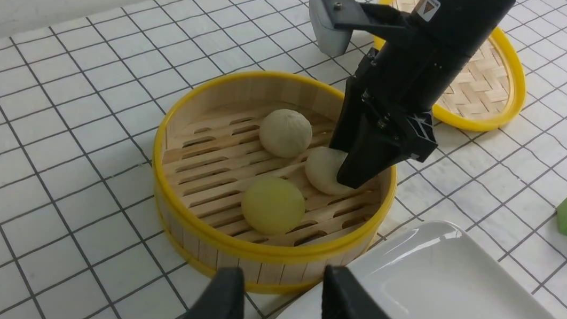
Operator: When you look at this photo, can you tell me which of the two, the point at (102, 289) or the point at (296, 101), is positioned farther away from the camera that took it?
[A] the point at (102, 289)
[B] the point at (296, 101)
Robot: B
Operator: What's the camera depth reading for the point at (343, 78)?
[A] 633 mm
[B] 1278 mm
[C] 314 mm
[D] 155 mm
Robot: A
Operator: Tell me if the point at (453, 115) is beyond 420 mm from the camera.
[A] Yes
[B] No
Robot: A
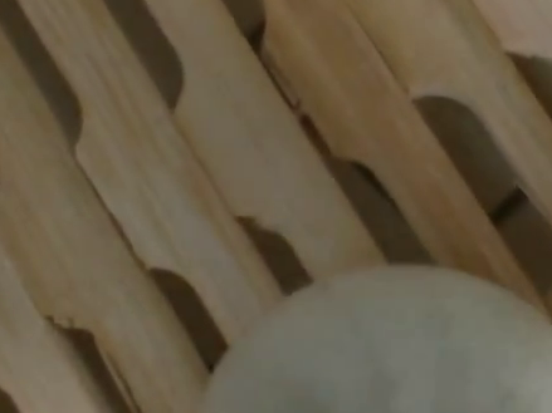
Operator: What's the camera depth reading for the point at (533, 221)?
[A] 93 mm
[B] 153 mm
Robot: B
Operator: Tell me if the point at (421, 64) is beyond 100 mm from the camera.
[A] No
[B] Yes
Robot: B
